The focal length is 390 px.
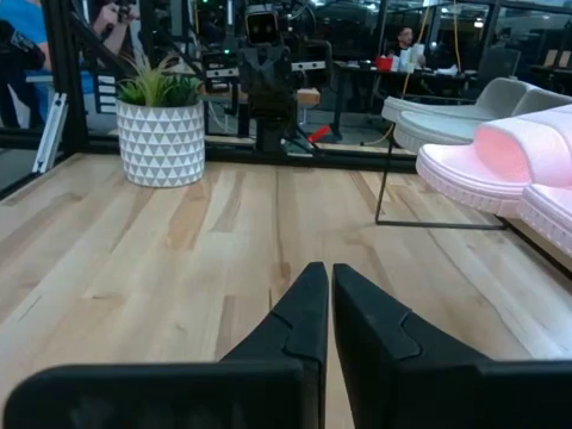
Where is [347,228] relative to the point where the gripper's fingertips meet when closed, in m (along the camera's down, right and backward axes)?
(0.001, 0.071, -0.430)

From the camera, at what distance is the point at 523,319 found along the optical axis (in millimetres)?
378

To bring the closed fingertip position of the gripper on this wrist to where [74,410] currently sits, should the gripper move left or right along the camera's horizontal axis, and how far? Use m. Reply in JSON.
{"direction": "left", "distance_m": 0.034}

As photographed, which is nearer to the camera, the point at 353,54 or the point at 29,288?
the point at 29,288

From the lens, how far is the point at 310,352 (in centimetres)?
6.1

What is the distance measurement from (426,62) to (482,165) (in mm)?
4692

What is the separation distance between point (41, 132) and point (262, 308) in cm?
64.8

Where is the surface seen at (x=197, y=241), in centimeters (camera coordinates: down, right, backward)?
(3.2, -10.7, -47.4)

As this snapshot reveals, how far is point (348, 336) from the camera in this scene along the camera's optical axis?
0.088m

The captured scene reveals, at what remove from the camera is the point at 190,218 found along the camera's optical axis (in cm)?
52.6

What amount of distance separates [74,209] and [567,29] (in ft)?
15.724

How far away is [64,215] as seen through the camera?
0.510m

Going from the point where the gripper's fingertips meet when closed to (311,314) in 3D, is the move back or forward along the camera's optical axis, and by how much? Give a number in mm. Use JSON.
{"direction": "back", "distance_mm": 35}

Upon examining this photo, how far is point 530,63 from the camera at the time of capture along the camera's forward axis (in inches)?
155.55

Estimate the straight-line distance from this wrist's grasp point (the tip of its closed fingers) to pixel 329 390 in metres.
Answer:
0.213

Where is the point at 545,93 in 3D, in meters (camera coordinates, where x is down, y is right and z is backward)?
(-0.117, 0.250, -0.361)

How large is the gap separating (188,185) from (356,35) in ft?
14.196

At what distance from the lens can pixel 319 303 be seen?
3.11 inches

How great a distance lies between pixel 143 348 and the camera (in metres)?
0.314

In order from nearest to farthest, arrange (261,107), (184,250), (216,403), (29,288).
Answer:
1. (216,403)
2. (29,288)
3. (184,250)
4. (261,107)

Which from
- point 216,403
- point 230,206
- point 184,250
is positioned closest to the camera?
point 216,403

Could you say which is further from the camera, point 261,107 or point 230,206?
point 261,107

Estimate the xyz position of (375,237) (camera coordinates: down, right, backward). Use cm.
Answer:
(3.1, 12.1, -51.9)

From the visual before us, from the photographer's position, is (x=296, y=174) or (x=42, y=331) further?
(x=296, y=174)

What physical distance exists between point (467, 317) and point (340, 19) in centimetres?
459.0

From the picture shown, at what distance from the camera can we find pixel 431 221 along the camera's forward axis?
580 millimetres

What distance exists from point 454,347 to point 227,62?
56.5 centimetres
